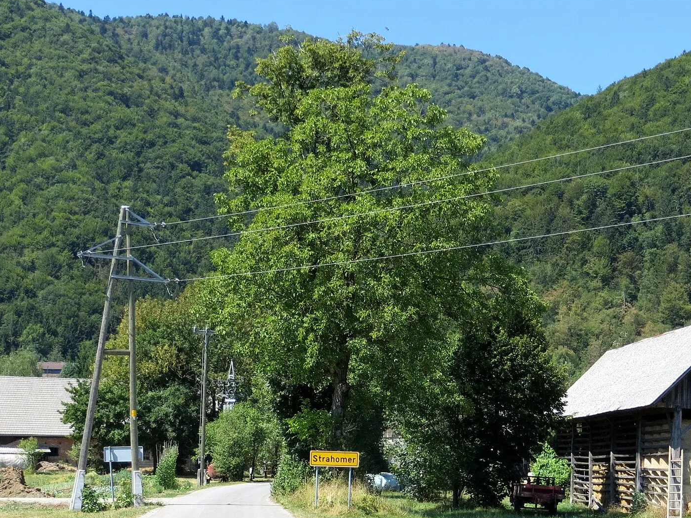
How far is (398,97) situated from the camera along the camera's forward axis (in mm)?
36317

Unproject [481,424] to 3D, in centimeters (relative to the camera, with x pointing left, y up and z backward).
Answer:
(-514, -627, -3798)

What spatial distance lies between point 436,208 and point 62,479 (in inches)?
1572

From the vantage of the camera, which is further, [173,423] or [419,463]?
[173,423]

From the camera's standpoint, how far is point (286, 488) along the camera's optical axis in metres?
40.9

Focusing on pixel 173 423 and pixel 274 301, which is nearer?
pixel 274 301

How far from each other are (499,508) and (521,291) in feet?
27.5

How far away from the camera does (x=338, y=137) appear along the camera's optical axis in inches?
1391

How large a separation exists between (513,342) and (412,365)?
615 centimetres

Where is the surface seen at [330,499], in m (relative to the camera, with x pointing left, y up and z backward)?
(0.50, -8.20, -34.30)

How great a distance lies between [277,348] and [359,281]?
12.3 feet

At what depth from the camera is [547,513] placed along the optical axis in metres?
36.3

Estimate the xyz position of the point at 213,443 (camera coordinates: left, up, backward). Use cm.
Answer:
(980, -1377, -7549)

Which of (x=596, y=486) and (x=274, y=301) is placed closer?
(x=274, y=301)

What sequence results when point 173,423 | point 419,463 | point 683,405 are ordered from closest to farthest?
point 683,405 < point 419,463 < point 173,423

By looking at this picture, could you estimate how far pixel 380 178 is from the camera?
34.7 meters

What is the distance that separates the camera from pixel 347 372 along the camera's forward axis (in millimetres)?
37952

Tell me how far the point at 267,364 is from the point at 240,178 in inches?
296

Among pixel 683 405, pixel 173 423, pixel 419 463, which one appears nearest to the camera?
pixel 683 405

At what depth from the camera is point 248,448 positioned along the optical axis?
2931 inches

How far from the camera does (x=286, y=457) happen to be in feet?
136

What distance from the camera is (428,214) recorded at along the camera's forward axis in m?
33.8

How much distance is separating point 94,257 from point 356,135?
1018 cm
